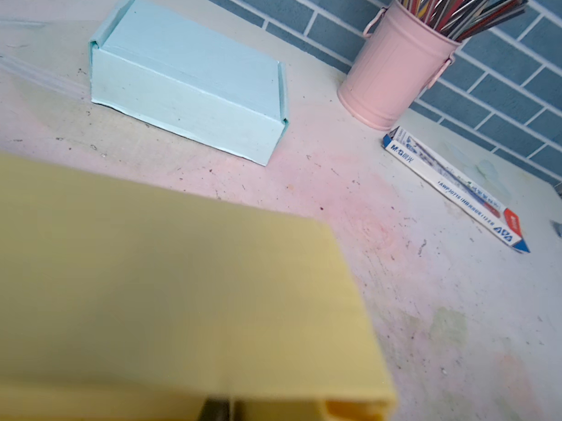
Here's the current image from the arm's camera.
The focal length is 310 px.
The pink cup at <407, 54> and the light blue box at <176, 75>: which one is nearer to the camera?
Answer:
the light blue box
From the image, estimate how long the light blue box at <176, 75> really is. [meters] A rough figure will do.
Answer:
0.16 m
